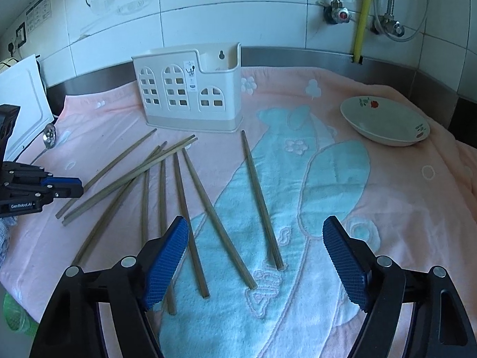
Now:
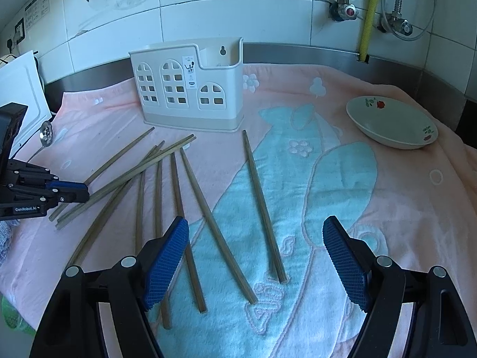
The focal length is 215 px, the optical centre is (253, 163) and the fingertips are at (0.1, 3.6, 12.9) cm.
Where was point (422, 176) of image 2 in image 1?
[414, 171]
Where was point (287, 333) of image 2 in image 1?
[285, 317]
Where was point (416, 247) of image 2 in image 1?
[407, 238]
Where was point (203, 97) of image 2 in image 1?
[203, 99]
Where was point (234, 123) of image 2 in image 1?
[233, 124]
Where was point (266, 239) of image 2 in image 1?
[264, 230]
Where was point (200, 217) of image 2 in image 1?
[202, 211]
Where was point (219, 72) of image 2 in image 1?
[218, 76]
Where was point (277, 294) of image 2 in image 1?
[275, 280]
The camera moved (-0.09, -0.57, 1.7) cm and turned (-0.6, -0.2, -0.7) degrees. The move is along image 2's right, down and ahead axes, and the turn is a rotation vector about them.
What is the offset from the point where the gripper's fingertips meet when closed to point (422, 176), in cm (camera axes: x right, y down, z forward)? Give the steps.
In image 1: (414, 171)
Lens distortion: too large to triangulate
Depth: about 24.0 cm
Right of the camera: about 24.5 cm
Down from the camera: about 1.9 cm
Offset = (right, down, depth) - fingertips = (24.5, 1.9, 24.0) - (0.1, 3.6, 12.9) = (24.4, -1.7, 11.1) cm
Between the fingers? no
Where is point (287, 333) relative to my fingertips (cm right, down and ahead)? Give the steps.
In image 1: (285, 317)
Lens distortion: too large to triangulate
Depth: about 12.2 cm
Right of the camera: about 2.5 cm
Down from the camera: about 12.7 cm
Offset = (right, down, depth) - fingertips = (2.5, 12.7, 12.2) - (0.1, 3.6, 12.9) = (2.4, 9.1, -0.7) cm
Between the fingers? no
